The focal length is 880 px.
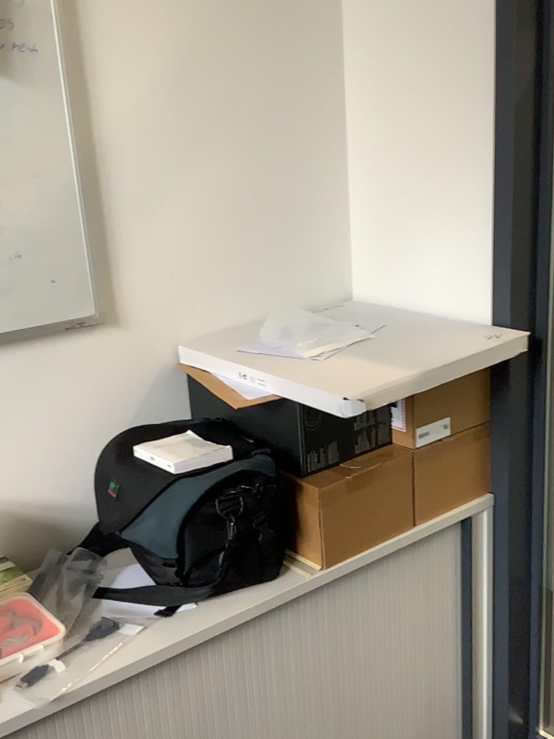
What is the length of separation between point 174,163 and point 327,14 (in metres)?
0.53

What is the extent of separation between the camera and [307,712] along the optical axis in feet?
5.78

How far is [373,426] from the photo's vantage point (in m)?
1.78

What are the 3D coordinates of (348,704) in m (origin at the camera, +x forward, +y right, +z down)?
(1.83, 0.15, 0.70)

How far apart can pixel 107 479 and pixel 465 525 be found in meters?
0.82

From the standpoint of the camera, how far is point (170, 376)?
1.91 meters

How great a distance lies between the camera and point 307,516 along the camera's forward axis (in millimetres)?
1658

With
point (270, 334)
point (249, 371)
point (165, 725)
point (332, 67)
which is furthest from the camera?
point (332, 67)

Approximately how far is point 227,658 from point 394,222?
1.03m

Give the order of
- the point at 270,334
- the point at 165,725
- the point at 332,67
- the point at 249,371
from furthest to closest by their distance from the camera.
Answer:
the point at 332,67 → the point at 270,334 → the point at 249,371 → the point at 165,725

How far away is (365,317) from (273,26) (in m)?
0.66

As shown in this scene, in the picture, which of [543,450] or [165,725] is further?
[543,450]

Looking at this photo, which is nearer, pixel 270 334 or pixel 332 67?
pixel 270 334

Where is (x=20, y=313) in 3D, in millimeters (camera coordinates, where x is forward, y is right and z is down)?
(1676, -478, -104)

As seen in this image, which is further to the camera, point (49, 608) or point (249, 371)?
point (249, 371)

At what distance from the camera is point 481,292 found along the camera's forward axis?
187 centimetres

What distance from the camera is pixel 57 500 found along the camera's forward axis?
71.6 inches

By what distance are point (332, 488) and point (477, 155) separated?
742mm

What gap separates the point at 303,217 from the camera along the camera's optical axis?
81.8 inches

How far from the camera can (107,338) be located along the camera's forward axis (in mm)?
1816

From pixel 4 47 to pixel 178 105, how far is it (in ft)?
1.22

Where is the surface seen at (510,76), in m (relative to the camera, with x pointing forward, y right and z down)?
(1.70, 0.45, -0.56)

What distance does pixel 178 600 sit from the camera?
5.25 ft
